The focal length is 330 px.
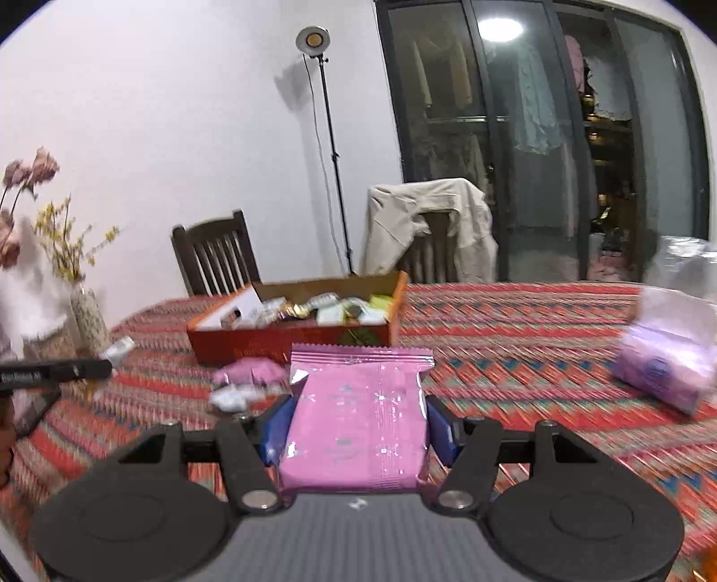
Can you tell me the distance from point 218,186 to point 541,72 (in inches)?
88.34

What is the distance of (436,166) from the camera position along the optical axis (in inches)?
74.20

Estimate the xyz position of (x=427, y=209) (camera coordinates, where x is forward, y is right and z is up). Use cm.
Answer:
(124.4, 27.0, 44.9)

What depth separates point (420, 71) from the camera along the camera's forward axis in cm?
161.7

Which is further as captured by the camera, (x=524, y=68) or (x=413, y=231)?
(x=524, y=68)

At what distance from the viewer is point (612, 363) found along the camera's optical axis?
1.109ft

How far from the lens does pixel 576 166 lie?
5.034 ft

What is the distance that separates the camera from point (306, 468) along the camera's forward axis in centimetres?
9.2

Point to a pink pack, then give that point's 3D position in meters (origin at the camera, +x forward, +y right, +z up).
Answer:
(358, 425), at (0.107, 0.000, -0.034)

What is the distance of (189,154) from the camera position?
1.007 meters

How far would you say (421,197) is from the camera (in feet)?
4.066

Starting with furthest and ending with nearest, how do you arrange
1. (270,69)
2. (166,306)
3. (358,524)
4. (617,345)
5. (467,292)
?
1. (270,69)
2. (166,306)
3. (467,292)
4. (617,345)
5. (358,524)

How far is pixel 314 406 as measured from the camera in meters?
0.116

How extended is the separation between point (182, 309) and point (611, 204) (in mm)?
3770

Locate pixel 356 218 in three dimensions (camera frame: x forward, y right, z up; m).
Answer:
(1.931, -0.018, 0.628)

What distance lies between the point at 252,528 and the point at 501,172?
2.093 meters

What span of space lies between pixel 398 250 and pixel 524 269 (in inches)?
46.69

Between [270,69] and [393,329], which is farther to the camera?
[270,69]
